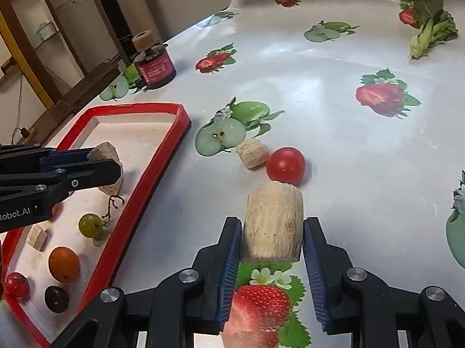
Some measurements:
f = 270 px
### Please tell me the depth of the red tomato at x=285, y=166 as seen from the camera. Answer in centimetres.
It's about 21.2 centimetres away.

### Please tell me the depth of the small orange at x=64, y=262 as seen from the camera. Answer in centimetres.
It's about 18.2 centimetres away.

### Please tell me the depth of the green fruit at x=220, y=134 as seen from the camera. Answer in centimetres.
It's about 29.0 centimetres away.

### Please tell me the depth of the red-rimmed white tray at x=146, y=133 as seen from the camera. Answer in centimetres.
It's about 31.7 centimetres away.

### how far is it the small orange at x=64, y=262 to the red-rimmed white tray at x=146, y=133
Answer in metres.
Roughly 0.191 metres.

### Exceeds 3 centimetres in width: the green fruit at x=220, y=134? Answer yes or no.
yes

